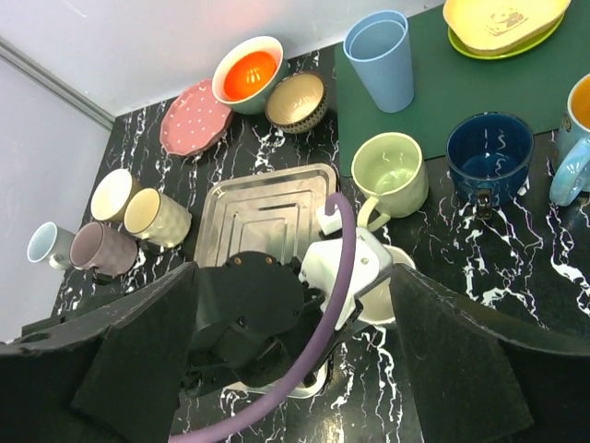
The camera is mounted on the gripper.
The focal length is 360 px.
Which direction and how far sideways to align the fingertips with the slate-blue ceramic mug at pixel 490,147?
Should be 245 millimeters right.
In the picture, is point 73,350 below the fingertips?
Yes.
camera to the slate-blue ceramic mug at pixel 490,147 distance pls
The depth is 451 millimeters.
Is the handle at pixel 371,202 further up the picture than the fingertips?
Yes.
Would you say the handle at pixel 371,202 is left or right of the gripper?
Right for the handle at pixel 371,202.
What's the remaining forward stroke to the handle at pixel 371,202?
About 226 millimeters.
